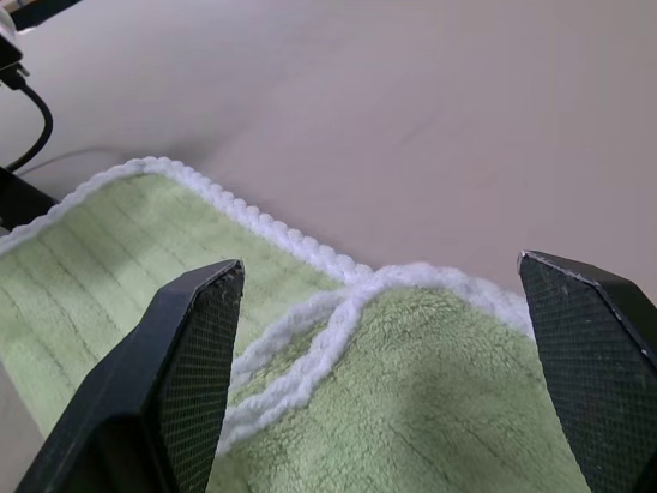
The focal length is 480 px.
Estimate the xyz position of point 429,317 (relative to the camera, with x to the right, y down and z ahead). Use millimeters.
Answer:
(32, 22, 151)

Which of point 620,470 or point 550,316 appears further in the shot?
point 550,316

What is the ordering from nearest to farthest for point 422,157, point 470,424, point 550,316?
point 550,316 < point 470,424 < point 422,157

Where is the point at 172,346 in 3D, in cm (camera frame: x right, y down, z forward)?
(-2.1, 1.4, 6.5)

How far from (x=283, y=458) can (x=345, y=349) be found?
3.7 centimetres

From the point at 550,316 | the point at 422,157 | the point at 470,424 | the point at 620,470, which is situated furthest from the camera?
the point at 422,157

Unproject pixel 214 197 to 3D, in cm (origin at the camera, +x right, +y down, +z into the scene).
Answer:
(-5.6, -2.4, 23.3)

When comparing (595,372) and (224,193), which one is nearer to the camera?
(595,372)

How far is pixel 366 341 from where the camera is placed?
0.494 feet

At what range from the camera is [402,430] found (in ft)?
0.421

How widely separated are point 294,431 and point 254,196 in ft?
0.417

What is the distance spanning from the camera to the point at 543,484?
0.111 meters

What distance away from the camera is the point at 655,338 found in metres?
0.063

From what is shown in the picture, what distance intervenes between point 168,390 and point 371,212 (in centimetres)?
14.7

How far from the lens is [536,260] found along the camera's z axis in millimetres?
96

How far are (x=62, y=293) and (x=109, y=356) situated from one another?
0.566 ft

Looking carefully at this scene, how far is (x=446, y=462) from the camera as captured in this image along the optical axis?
0.392 ft

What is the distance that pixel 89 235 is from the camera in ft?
0.778

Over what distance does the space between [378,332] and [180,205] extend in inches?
5.19

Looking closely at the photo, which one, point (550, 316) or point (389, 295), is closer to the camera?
point (550, 316)

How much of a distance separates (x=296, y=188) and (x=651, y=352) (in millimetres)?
182

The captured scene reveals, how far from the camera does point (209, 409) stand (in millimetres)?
77

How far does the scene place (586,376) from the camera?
7.5 centimetres
